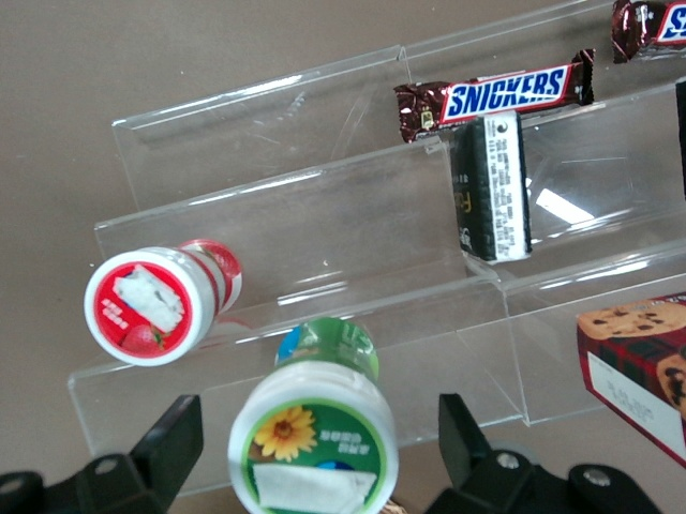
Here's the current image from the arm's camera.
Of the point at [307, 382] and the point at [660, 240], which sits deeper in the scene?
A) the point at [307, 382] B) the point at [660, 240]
B) the point at [660, 240]
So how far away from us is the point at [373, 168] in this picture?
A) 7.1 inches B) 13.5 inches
B) 13.5 inches
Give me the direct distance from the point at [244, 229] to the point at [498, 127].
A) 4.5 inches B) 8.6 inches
B) 8.6 inches
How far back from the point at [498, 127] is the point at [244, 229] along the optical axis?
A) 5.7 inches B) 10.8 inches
A) 5.7 inches
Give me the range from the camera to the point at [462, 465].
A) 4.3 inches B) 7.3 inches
A) 4.3 inches
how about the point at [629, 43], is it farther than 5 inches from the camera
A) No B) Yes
B) Yes
